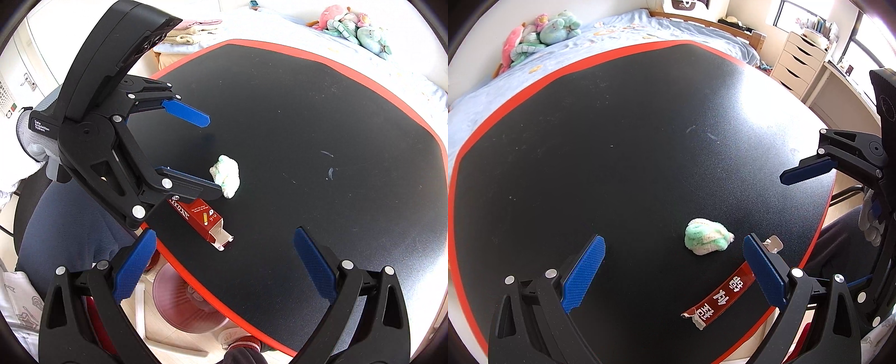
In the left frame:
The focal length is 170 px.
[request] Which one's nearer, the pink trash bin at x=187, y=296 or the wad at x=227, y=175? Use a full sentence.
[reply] Checking the pink trash bin at x=187, y=296 against the wad at x=227, y=175, the one with less depth is the wad.
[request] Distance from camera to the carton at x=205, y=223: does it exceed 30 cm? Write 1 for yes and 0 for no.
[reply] 0
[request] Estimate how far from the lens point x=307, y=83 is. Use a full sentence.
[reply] From the viewpoint of this photo, point x=307, y=83 is 23.8 cm away.
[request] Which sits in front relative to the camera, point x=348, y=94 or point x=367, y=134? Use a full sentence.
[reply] Checking point x=348, y=94 against point x=367, y=134, the one with less depth is point x=367, y=134.
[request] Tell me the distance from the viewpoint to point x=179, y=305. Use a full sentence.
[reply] The photo places point x=179, y=305 at a depth of 40.1 cm.
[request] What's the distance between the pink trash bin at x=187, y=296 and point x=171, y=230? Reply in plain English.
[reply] Straight-line distance, the pink trash bin at x=187, y=296 to point x=171, y=230: 47.7 cm.
